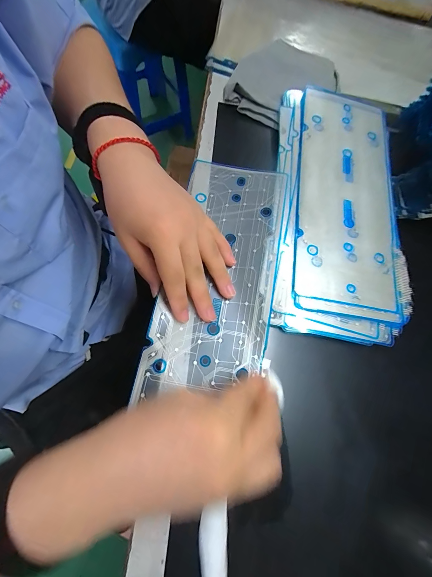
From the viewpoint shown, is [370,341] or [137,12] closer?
[370,341]

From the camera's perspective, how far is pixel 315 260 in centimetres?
25.9

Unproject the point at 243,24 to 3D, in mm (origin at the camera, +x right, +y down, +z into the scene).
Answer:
(41, -394, 381)

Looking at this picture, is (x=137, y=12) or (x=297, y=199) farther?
(x=137, y=12)

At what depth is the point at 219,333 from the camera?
238 mm

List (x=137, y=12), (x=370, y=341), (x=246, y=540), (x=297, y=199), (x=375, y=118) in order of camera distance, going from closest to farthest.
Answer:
(x=246, y=540) < (x=370, y=341) < (x=297, y=199) < (x=375, y=118) < (x=137, y=12)

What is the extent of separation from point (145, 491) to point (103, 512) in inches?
1.04

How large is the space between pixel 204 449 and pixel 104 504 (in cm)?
6.7

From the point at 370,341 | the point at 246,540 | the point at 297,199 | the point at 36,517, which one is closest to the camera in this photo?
the point at 36,517

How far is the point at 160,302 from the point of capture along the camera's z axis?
23.8cm

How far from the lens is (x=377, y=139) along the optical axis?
321 mm

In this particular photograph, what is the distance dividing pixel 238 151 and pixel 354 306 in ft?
0.850

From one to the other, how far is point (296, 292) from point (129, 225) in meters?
0.165

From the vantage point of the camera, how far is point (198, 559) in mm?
184

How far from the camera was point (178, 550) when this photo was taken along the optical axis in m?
0.186

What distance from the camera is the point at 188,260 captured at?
0.734 ft

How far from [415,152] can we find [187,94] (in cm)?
113.3

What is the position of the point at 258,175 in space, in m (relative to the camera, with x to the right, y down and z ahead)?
(0.049, -0.130, 0.293)

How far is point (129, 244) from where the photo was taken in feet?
0.745

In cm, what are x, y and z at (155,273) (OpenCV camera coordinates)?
(-5.6, -1.4, 23.7)

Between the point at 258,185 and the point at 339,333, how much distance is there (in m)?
0.180

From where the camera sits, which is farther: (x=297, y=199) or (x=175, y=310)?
(x=297, y=199)

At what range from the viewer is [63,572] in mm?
790
